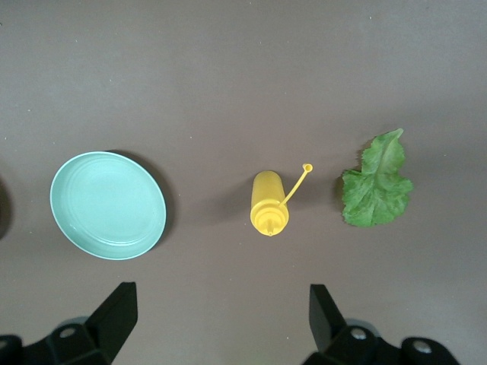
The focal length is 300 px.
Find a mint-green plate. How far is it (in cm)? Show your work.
Location: (107, 201)
Opposite edges: (65, 163), (150, 248)
Apparent size = √((150 - 65)² + (248 - 163)²) = 120 px
Physical size ≈ 19.7 cm
Distance from the camera = focal length × physical size / apparent size = 300 × 19.7 / 120 = 49.2 cm
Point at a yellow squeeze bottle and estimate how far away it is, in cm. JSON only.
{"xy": [269, 213], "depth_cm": 35.4}
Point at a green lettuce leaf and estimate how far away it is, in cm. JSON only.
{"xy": [374, 198], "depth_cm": 48.7}
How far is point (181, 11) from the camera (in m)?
0.422
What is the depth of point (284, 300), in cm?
57.0
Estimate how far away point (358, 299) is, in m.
0.563
